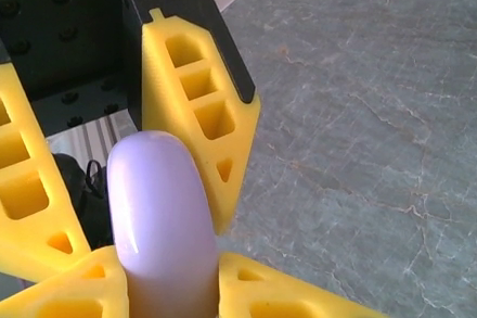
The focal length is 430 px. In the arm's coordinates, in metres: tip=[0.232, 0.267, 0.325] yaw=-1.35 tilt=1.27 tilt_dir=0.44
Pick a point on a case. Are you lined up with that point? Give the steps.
Case: pixel (164, 228)
Spot straight below the gripper: (179, 274)
Error right in the image ≈ 0.008 m, after correcting for the viewing angle (in raw pixels, the point is left of the landing spot)
Error up in the image ≈ 0.000 m
Image right, in the arm's axes = (cos(yaw), sin(yaw)) = (cos(-1.35), sin(-1.35)) = (0.219, -0.976)
Image up, in the arm's axes = (-sin(yaw), cos(yaw)) = (0.976, 0.219)
Move = error right × image right + error up × image up = 0.008 × (0.219, -0.976) + 0.000 × (0.976, 0.219) = (0.002, -0.008) m
Target = tip + move = (0.232, 0.267) + (0.002, -0.008) = (0.234, 0.259) m
Length of the move = √(0.002² + (-0.008)²) = 0.008 m
Lined up (within 0.02 m)? 0.008 < 0.02, so yes
